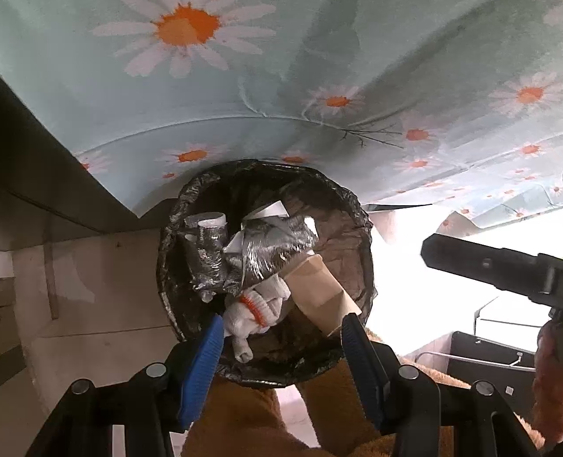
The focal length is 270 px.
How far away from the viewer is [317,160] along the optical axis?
0.268 meters

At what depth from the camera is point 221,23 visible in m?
0.078

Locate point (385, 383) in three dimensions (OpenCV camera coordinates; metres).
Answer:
(0.031, 0.045, 0.067)

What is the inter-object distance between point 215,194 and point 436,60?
234 millimetres

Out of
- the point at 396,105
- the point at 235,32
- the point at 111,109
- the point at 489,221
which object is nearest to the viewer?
the point at 235,32

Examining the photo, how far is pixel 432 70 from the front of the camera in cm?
10.4

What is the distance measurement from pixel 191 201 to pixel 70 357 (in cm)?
73.8

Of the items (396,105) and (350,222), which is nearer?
(396,105)

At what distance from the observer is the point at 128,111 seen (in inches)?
4.67

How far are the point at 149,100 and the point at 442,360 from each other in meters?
1.442

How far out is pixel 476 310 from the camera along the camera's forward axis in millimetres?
1181

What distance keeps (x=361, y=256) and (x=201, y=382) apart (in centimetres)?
26.7

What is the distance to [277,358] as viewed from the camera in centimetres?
30.3

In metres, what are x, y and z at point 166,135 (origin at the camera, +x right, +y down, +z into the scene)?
(-0.078, -0.065, 0.167)

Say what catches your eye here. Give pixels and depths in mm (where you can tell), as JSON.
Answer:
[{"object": "black-lined bin", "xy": [364, 239], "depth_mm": 310}, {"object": "foil-wrapped roll", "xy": [206, 248]}, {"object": "daisy-print tablecloth", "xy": [283, 68], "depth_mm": 117}, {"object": "white knit glove", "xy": [259, 310]}, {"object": "brown paper cup", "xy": [318, 287]}, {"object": "crumpled foil wad", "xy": [270, 244]}]

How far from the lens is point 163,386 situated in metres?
0.065

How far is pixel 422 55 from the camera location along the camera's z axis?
0.094m

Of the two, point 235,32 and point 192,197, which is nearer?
point 235,32
